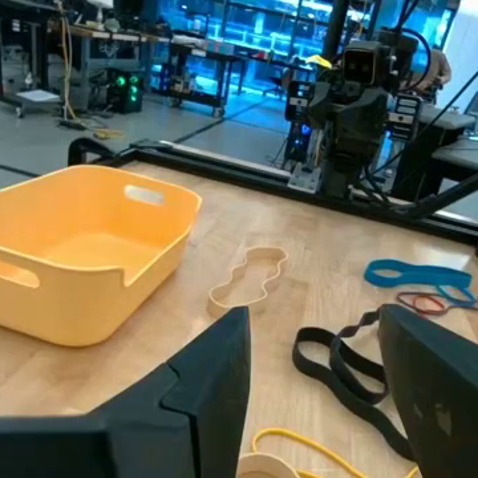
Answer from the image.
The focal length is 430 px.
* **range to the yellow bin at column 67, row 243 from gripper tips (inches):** 16
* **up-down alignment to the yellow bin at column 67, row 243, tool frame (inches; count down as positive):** 4
